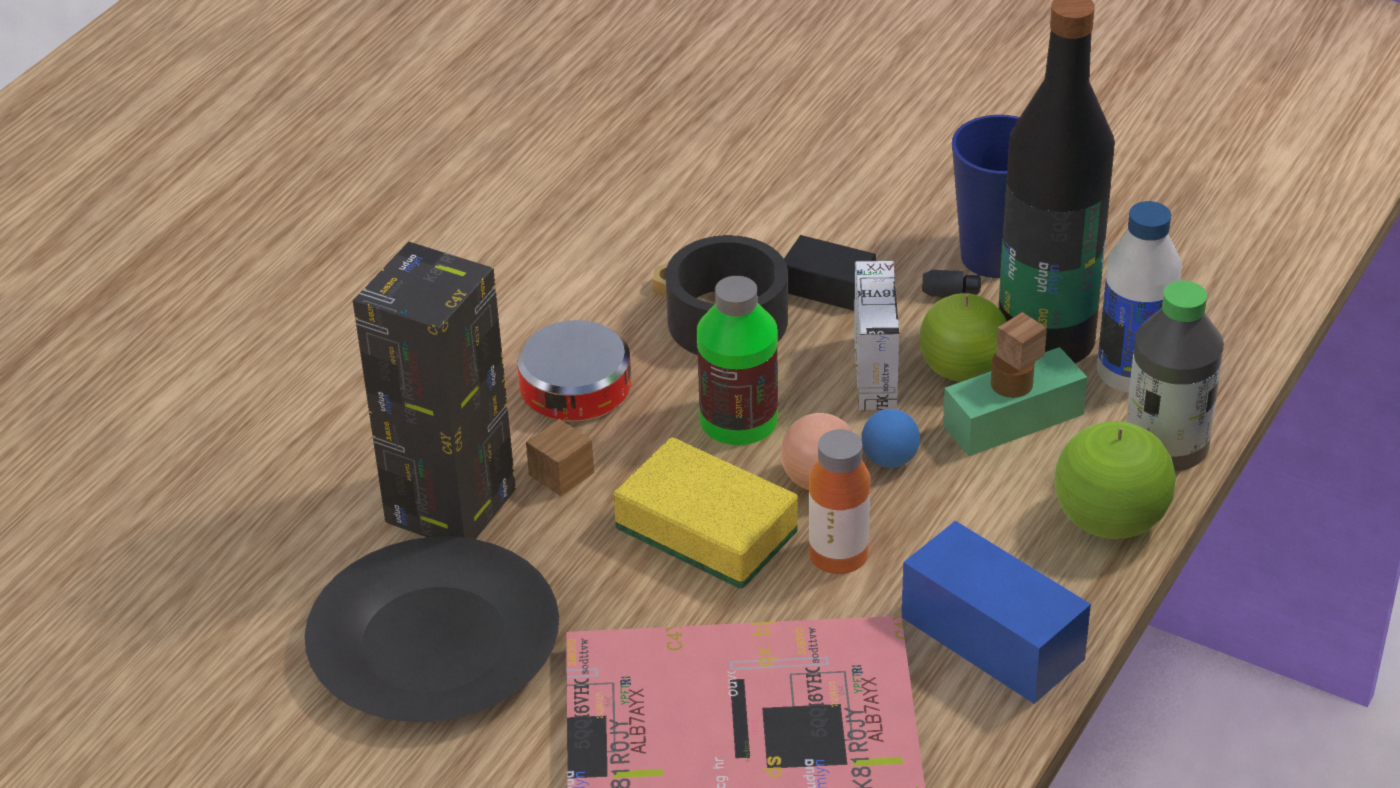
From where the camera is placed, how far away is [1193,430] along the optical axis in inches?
73.69

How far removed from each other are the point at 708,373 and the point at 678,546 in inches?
5.46

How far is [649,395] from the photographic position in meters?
1.972

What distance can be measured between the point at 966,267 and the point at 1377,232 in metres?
0.335

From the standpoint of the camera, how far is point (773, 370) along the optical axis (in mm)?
1901

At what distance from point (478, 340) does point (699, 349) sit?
0.192 meters

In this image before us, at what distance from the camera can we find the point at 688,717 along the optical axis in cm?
171.1

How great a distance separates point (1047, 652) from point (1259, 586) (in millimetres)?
1225

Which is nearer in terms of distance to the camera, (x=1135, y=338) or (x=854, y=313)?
(x=1135, y=338)

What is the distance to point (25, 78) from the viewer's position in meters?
2.310

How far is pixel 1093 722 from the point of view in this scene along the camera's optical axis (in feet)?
9.479

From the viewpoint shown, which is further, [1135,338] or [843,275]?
[843,275]

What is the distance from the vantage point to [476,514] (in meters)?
1.849

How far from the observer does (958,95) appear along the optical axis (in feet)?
7.397

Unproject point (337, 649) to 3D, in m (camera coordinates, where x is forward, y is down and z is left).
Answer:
(1.769, 0.173, 0.246)

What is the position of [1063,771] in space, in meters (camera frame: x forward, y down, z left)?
(2.838, 0.411, -0.395)

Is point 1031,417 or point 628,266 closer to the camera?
point 1031,417
